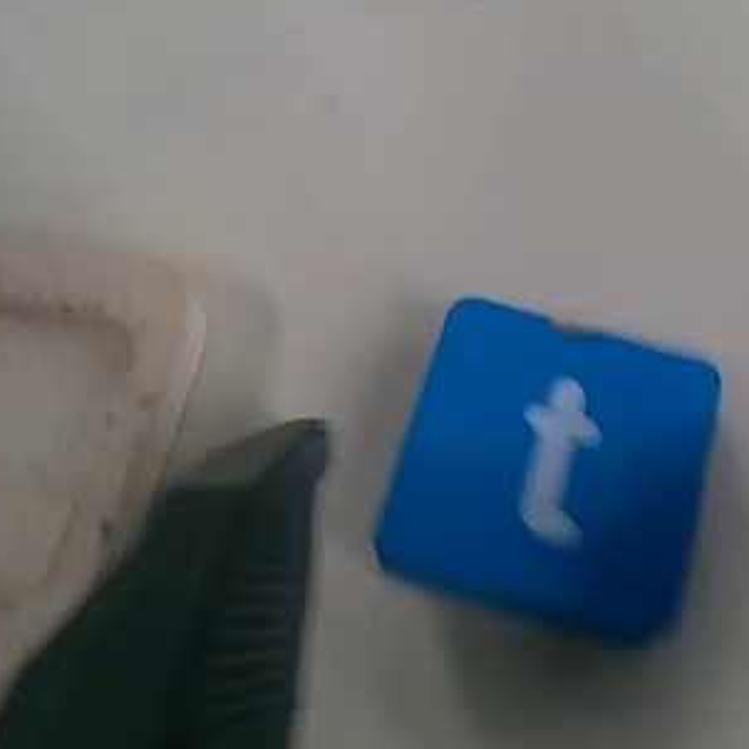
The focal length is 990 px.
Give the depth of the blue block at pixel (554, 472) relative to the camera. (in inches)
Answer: approx. 3.9 inches
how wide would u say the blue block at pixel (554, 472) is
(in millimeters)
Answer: approx. 31 millimeters
